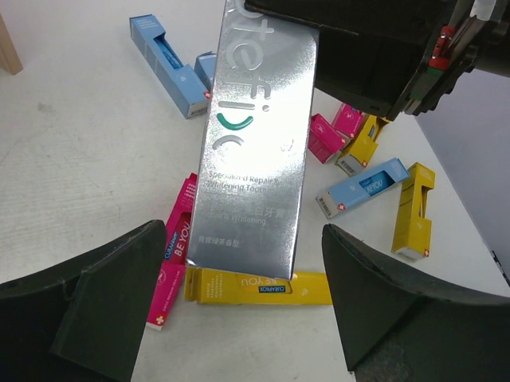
To find the yellow carton @ (413,228) in a copy of this photo flipped top-to-bottom, should you look on the right or left?
right
Is the yellow carton @ (413,228) neither right of the centre nor in the exact middle of the photo?
no
If this photo were printed on thin paper and viewed from the printed side, on which side would the light blue carton @ (178,77) be: right or left?
left
